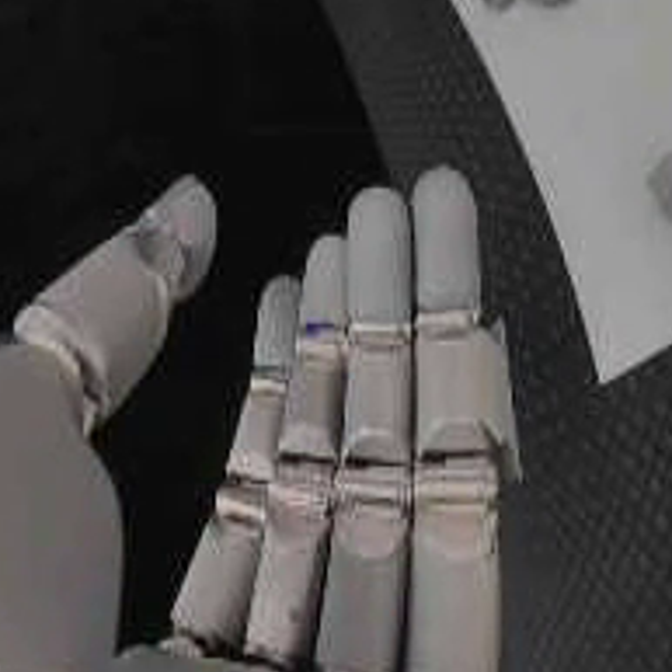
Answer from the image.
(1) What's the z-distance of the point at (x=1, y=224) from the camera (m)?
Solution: 0.64
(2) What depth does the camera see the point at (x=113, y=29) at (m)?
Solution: 0.82
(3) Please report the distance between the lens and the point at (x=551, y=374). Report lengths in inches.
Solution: 10
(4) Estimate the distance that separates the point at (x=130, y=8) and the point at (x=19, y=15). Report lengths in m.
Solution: 0.28
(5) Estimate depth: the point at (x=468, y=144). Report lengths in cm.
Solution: 30
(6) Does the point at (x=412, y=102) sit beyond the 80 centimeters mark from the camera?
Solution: No.
